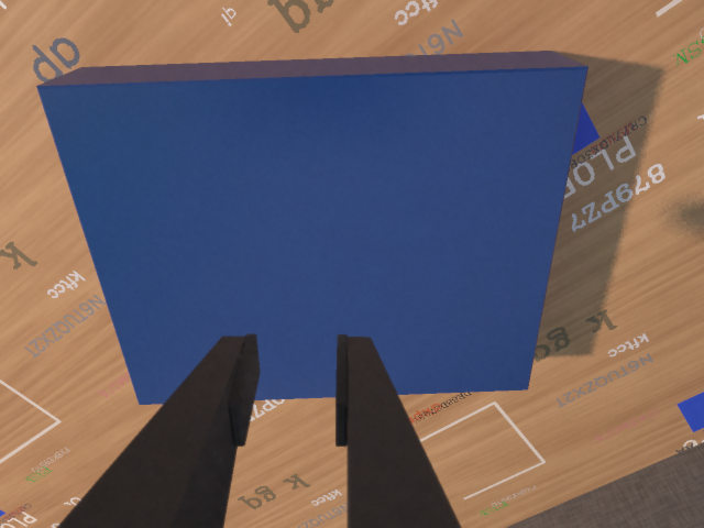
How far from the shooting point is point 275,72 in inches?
6.51

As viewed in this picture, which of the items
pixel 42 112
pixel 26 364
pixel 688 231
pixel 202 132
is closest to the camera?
pixel 202 132

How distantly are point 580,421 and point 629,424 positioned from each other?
0.028 meters

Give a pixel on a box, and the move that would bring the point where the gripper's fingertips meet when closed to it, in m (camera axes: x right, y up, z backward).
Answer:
[323, 211], offset (0.001, 0.035, -0.081)

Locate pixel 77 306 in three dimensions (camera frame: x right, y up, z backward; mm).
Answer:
(-124, -19, -237)

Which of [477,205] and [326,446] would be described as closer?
[477,205]

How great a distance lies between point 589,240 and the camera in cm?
22.6

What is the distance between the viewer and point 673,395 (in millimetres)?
273

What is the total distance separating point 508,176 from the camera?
0.174 meters

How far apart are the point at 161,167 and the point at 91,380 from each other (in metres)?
0.142

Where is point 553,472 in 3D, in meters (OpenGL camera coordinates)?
(0.116, -0.120, -0.302)

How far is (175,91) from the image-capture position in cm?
15.8

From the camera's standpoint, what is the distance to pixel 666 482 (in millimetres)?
439

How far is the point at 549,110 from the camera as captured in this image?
164 mm

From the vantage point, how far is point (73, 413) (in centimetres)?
27.0

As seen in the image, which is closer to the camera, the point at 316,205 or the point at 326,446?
the point at 316,205

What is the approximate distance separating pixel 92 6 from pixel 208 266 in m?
0.095

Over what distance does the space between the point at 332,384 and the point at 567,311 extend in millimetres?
115
